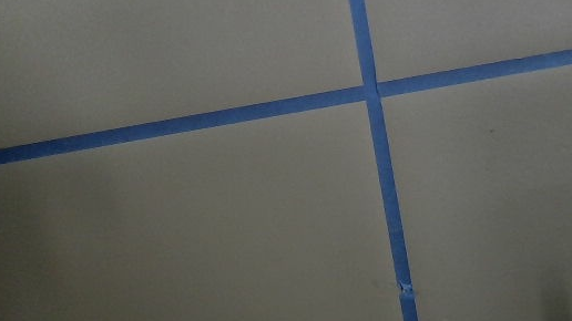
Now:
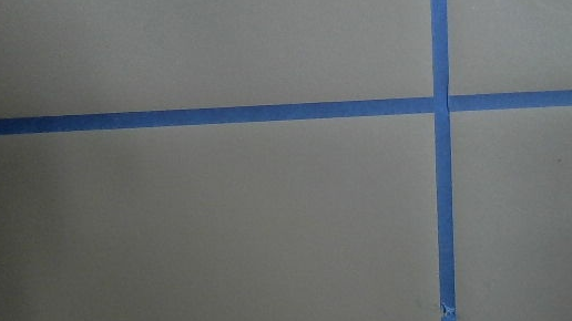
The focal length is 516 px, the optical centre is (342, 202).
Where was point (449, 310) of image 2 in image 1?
[406, 287]
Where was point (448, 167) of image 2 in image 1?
[386, 150]
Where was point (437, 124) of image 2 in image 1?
[370, 111]
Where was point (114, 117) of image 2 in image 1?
[65, 142]
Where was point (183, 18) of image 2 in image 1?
[118, 41]
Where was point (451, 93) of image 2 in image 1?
[379, 80]
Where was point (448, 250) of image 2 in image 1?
[397, 230]
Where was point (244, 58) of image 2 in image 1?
[179, 71]
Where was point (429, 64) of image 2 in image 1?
[355, 55]
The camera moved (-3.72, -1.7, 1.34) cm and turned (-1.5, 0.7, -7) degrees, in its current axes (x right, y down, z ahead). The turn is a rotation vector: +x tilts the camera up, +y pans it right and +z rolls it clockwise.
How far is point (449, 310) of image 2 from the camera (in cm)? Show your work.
Match in image 1: (406, 287)
Lens distortion: small
With the camera's turn undone = (406, 287) rotated by (1.5, -0.7, 7) degrees = (389, 280)
Shift in x = 389 - 449 = -60 px
Pixels from centre = 389 - 342 = 47 px
Depth = (focal length * move right - pixels from centre * move ahead) / shift = (516 * (-3.72) - 47 * 1.34) / (-60) = (-1919.52 - 62.98) / (-60) = -1982.5 / (-60) = 33.0 cm
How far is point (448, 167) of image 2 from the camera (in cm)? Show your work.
Match in image 1: (386, 150)
Lens distortion: small
With the camera's turn undone = (386, 150) rotated by (1.5, -0.7, 7) degrees = (387, 142)
Shift in x = 387 - 448 = -61 px
Pixels from centre = 387 - 342 = 45 px
Depth = (focal length * move right - pixels from centre * move ahead) / shift = (516 * (-3.72) - 45 * 1.34) / (-61) = (-1919.52 - 60.3) / (-61) = -1979.82 / (-61) = 32.5 cm
